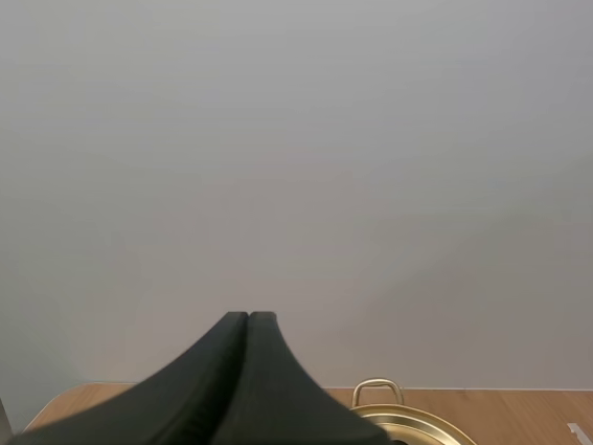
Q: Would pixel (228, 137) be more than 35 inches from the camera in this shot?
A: No.
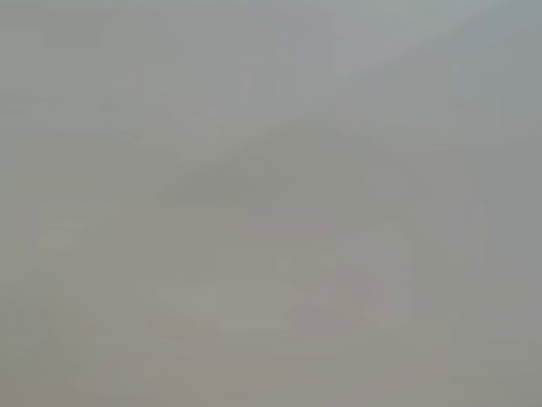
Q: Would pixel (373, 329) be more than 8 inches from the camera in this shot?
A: Yes.
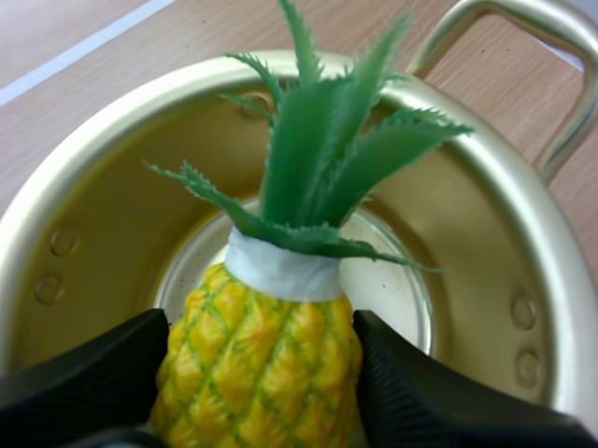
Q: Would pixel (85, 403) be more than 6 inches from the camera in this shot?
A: No.
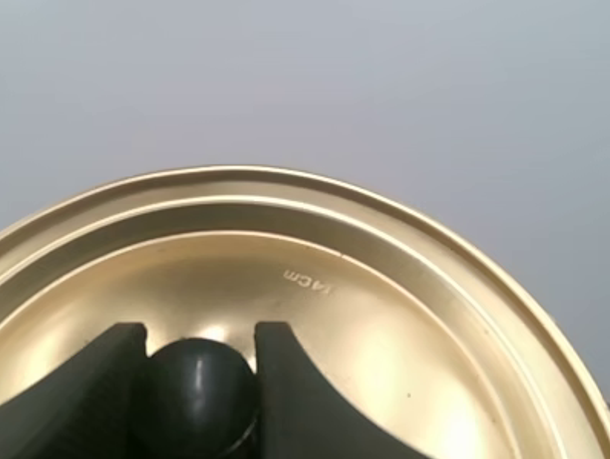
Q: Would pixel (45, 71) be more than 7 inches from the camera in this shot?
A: Yes.
